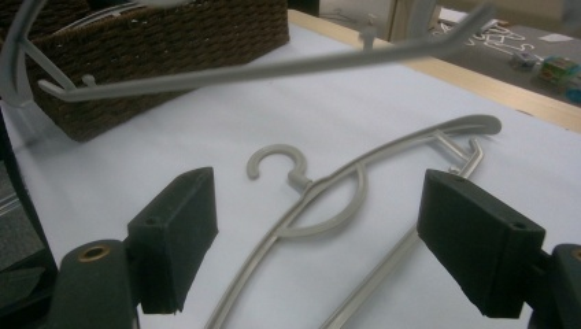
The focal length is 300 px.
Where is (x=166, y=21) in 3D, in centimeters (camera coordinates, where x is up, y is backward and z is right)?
(17.9, -36.9, -15.4)

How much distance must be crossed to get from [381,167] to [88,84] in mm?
344

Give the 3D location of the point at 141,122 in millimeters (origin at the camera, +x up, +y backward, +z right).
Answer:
(55, -394, -197)

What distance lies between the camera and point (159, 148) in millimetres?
358

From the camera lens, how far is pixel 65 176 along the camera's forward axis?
0.33 meters

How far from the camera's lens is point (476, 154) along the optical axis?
31.0 cm

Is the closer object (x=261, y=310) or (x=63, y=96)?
(x=261, y=310)

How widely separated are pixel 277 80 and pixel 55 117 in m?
0.29

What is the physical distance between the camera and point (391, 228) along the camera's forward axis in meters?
0.27

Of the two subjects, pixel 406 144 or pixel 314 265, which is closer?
pixel 314 265

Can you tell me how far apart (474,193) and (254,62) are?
0.46 meters

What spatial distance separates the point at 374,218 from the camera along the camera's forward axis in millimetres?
278

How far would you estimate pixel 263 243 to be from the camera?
256 mm

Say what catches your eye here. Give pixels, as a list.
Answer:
- held hanger [274,67]

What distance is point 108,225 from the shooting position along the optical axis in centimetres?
28.6

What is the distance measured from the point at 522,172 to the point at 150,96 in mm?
452

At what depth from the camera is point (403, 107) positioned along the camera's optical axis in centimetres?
39.1

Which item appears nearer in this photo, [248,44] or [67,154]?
[67,154]
